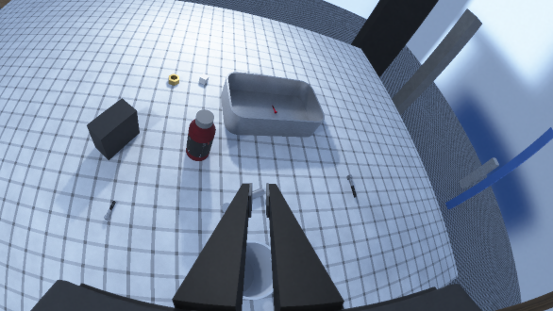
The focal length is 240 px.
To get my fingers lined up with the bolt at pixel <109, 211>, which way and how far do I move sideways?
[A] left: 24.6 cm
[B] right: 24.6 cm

A

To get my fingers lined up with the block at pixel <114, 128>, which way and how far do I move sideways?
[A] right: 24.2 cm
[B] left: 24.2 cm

B

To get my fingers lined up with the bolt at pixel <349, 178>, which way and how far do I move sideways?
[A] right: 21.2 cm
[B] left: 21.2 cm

A

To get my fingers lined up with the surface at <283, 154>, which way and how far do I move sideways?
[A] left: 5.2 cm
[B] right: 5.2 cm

B

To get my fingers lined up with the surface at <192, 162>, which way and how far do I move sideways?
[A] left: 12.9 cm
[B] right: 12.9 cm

A

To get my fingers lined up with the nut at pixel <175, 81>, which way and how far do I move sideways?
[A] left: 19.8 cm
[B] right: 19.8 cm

A

